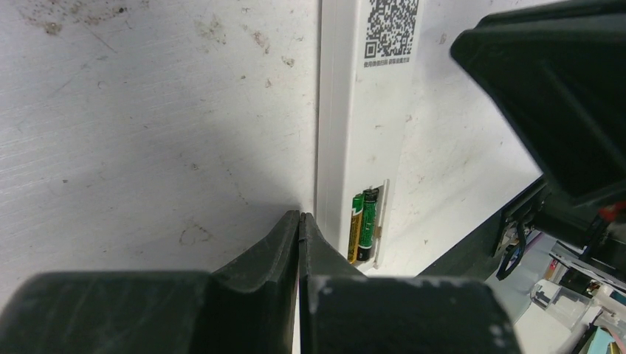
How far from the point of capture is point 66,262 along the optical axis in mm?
99

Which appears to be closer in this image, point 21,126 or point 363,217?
point 21,126

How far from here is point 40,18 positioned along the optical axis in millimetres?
74

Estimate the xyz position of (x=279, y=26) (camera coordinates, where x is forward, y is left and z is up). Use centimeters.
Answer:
(10.9, 1.1, 5.3)

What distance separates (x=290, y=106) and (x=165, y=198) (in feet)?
0.19

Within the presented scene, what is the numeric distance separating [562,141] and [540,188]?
0.32 m

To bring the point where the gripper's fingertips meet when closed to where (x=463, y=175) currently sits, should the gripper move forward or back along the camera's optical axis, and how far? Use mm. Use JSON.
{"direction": "forward", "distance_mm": 100}

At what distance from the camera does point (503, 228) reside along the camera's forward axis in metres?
0.36

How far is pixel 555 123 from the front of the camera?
11.7 cm

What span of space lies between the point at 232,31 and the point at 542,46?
0.345 feet

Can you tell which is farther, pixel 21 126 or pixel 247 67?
pixel 247 67

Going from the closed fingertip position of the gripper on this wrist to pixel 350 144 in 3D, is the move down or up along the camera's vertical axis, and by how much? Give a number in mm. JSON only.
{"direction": "up", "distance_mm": 31}

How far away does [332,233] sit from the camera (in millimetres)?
151

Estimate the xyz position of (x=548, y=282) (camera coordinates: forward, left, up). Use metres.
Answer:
(0.730, -0.548, -0.236)

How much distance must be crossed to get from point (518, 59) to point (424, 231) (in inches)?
6.19

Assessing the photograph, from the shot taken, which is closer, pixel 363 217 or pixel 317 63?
pixel 317 63

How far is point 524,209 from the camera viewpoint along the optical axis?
37.9cm

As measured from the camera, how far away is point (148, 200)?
4.21 inches

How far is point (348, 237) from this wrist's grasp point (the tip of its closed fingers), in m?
0.02

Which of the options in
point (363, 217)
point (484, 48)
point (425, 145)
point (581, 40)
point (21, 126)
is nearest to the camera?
point (21, 126)

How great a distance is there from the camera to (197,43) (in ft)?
0.32

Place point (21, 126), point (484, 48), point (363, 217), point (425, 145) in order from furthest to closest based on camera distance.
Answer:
point (425, 145) → point (363, 217) → point (484, 48) → point (21, 126)

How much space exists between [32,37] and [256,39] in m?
0.06

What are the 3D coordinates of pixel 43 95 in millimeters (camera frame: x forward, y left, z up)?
(80, 67, 22)

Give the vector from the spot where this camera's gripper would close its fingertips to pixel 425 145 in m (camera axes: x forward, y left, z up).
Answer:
(0.048, -0.076, 0.039)

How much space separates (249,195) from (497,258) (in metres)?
0.39

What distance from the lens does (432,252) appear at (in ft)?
0.90
